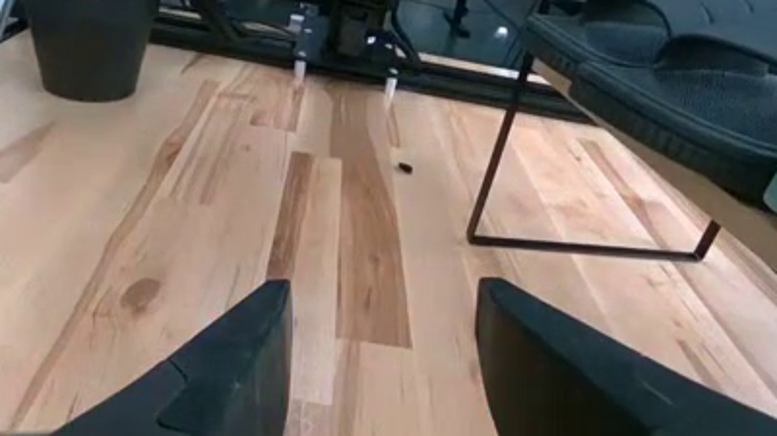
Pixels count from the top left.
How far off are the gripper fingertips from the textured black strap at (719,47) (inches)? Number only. 9.0
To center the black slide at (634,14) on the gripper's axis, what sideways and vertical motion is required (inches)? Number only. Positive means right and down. 5.9, -1.2
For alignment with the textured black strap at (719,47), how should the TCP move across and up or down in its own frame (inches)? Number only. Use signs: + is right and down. 5.9, -0.9
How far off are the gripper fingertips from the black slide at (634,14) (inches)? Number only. 11.7
